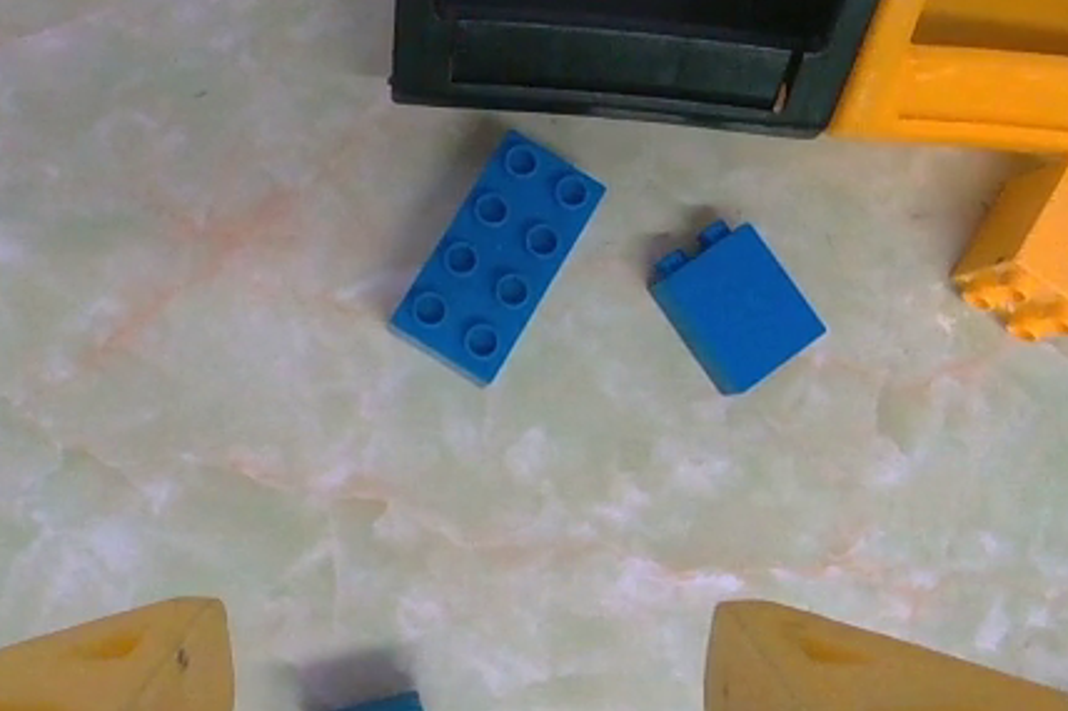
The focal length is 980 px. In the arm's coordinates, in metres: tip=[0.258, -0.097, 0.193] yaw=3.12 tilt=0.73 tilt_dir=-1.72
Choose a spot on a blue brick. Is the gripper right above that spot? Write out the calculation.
Blue brick: pixel (482, 283)
Where the gripper would land: (399, 525)
Offset right in the image ≈ 0.021 m
Offset up in the image ≈ 0.064 m
Image right, in the arm's axes = (cos(yaw), sin(yaw)) = (cos(3.12), sin(3.12)) = (-1.000, 0.022)
Image up, in the arm's axes = (-sin(yaw), cos(yaw)) = (-0.022, -1.000)
Move = offset right * image right + offset up * image up = 0.021 * (-1.000, 0.022) + 0.064 * (-0.022, -1.000) = (-0.022, -0.064) m
Target = tip + move = (0.258, -0.097) + (-0.022, -0.064) = (0.236, -0.161) m
Distance to move = sqrt((-0.022)^2 + (-0.064)^2) = 0.068 m
Lined up (within 0.02 m)? 0.068 >= 0.02, so no
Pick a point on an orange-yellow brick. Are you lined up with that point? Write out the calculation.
Orange-yellow brick: pixel (1051, 263)
Where the gripper would land: (399, 525)
Offset right in the image ≈ 0.176 m
Offset up in the image ≈ 0.072 m
Image right, in the arm's axes = (cos(yaw), sin(yaw)) = (cos(3.12), sin(3.12)) = (-1.000, 0.022)
Image up, in the arm's axes = (-sin(yaw), cos(yaw)) = (-0.022, -1.000)
Move = offset right * image right + offset up * image up = 0.176 * (-1.000, 0.022) + 0.072 * (-0.022, -1.000) = (-0.178, -0.068) m
Target = tip + move = (0.258, -0.097) + (-0.178, -0.068) = (0.080, -0.165) m
Distance to move = sqrt((-0.178)^2 + (-0.068)^2) = 0.191 m
Lined up (within 0.02 m)? 0.191 >= 0.02, so no
